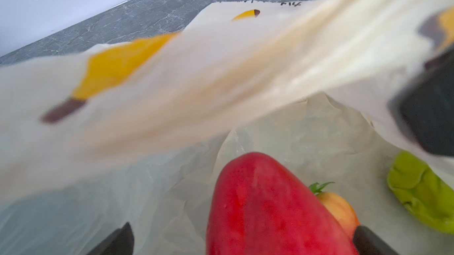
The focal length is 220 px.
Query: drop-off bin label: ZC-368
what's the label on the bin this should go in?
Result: the bin label is ZC-368.
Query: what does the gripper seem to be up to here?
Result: it looks like it's putting produce-like items into a bag or taking them out.
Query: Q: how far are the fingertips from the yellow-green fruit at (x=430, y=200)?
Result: I'd put it at 165 mm.
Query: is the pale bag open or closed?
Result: it's open, since you can see right into it.
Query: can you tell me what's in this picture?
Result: a close-up of a pale bag with a yellow print on it, holding a big shiny red item, a smaller orange round one with a green stem and a yellow-green one, with dark gripper parts at the edges.
